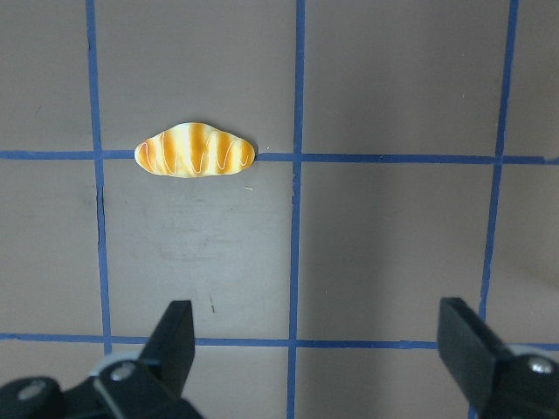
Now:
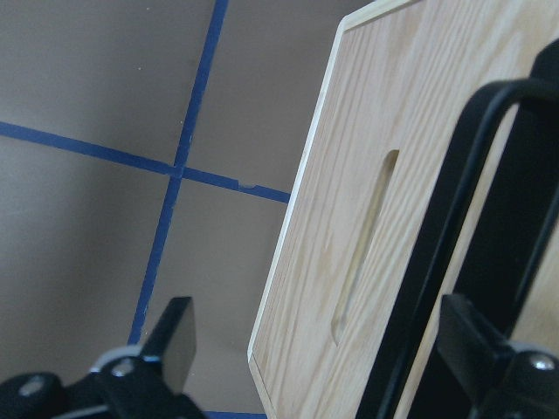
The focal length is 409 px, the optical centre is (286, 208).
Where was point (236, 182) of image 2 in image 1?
[541, 157]
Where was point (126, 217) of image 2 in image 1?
[467, 200]
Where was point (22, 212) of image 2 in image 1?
[403, 210]
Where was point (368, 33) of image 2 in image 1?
out of view
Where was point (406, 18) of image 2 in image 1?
out of view
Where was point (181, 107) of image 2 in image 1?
[494, 114]
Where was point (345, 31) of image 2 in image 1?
out of view
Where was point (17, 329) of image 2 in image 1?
[408, 290]
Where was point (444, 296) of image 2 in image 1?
on the gripper
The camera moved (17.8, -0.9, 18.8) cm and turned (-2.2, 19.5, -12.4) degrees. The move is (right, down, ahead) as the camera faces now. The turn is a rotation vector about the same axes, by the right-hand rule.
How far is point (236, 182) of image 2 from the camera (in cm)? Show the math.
In image 1: (541, 157)
Lens distortion: small
Corrected for the turn = (541, 157) rotated by (2.2, -19.5, 12.4) degrees = (383, 184)
Parallax in x = 383 - 236 = 147 px
Pixels from centre = 383 - 286 = 97 px
Depth = (focal length * move right - pixels from centre * move ahead) / parallax = (409 * 17.8 - 97 * 18.8) / 147 = (7280.2 - 1823.6) / 147 = 5456.6 / 147 = 37.1 cm
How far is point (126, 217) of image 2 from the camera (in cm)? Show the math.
In image 1: (467, 200)
Lens distortion: small
Corrected for the turn = (467, 200) rotated by (2.2, -19.5, 12.4) degrees = (318, 207)
Parallax in x = 318 - 126 = 192 px
Pixels from centre = 318 - 286 = 32 px
Depth = (focal length * move right - pixels from centre * move ahead) / parallax = (409 * 17.8 - 32 * 18.8) / 192 = (7280.2 - 601.6) / 192 = 6678.6 / 192 = 34.8 cm
